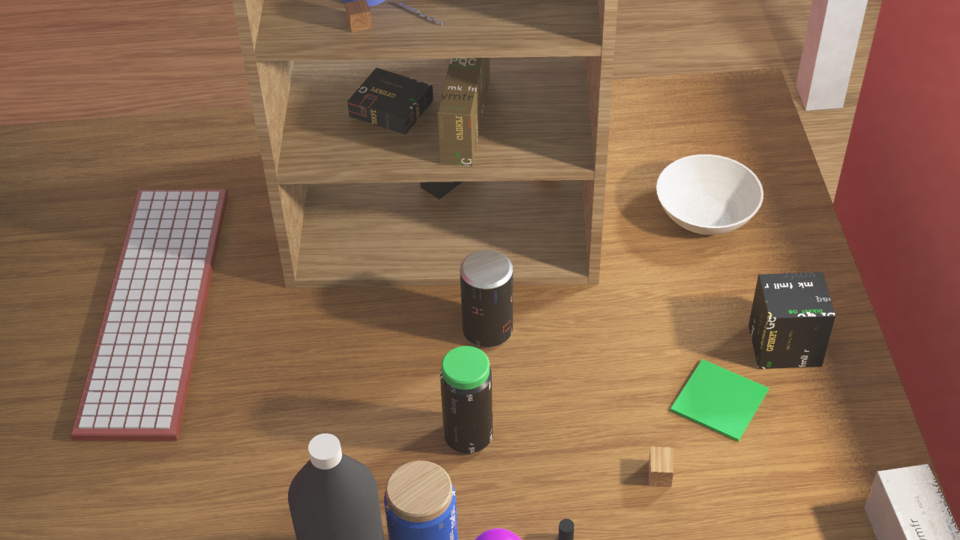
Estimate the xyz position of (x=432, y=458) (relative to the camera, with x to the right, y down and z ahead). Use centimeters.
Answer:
(-5.8, 22.8, 163.2)

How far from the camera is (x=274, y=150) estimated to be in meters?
1.663

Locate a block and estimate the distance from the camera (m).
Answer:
[661, 466], 1.581 m

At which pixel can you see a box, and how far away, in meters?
(790, 320), 1.646 meters

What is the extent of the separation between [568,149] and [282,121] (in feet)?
1.205

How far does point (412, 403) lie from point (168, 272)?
15.71 inches

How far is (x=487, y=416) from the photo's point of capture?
159.4 cm

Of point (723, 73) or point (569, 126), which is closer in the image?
point (569, 126)

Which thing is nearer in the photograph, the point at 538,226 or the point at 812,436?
the point at 812,436

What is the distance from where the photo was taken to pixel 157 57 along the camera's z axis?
3.588 metres

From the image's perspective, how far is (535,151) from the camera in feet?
5.560

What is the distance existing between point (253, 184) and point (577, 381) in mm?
584

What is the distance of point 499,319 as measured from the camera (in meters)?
1.708

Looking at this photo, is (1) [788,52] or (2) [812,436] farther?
(1) [788,52]

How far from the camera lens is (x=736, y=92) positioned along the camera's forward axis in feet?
6.838

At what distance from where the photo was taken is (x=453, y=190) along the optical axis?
192.8cm

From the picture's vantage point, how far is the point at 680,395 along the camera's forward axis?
168.2 centimetres

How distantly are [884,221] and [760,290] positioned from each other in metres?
0.543

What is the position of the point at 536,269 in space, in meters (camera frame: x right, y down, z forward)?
(0.076, -0.001, 1.820)
